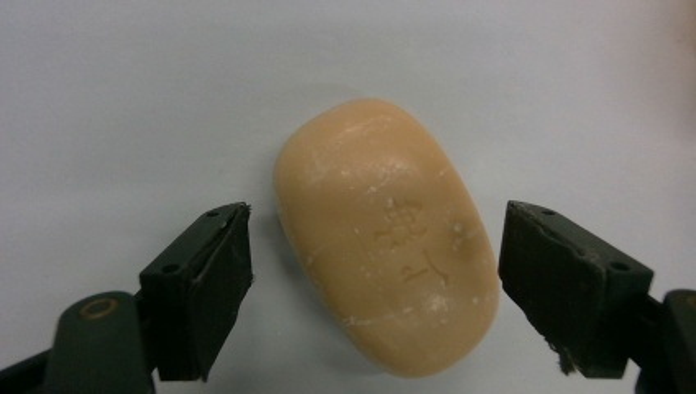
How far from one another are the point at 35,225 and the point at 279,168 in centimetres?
7.9

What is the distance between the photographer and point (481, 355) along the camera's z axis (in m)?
0.15

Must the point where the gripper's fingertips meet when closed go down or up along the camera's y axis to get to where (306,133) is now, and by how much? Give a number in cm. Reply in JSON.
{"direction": "up", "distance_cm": 2.7}

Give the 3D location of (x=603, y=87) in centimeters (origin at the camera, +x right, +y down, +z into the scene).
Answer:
(11.2, -4.8, 15.5)

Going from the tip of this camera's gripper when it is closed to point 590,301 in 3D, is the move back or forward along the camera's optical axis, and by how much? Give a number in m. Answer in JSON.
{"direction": "back", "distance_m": 0.047}

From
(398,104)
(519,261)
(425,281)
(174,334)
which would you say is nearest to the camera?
(174,334)

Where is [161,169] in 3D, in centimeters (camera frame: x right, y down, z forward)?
(-6.2, -0.9, 11.8)

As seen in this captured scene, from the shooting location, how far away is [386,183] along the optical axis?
0.344 feet

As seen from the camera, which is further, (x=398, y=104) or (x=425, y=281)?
(x=398, y=104)

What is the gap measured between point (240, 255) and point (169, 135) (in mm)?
56

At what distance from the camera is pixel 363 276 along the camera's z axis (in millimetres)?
105

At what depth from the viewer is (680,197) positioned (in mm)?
169

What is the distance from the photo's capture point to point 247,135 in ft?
0.40

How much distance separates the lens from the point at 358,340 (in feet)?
0.36

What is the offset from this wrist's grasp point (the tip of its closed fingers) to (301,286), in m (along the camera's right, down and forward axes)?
(-0.026, 0.025, 0.015)

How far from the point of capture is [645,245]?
0.17 meters

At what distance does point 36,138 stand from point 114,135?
0.071ft

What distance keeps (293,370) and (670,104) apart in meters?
0.20

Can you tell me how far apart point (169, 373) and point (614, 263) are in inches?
3.39

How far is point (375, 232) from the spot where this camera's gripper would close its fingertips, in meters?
0.009

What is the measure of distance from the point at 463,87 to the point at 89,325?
5.30 inches

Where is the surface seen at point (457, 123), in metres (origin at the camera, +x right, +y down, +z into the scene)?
(0.042, -0.029, 0.138)

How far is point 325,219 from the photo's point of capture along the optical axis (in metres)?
0.10

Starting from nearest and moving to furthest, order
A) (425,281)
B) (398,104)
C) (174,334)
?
(174,334) → (425,281) → (398,104)

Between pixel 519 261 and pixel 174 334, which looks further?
pixel 519 261

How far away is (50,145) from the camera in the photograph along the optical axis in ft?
0.36
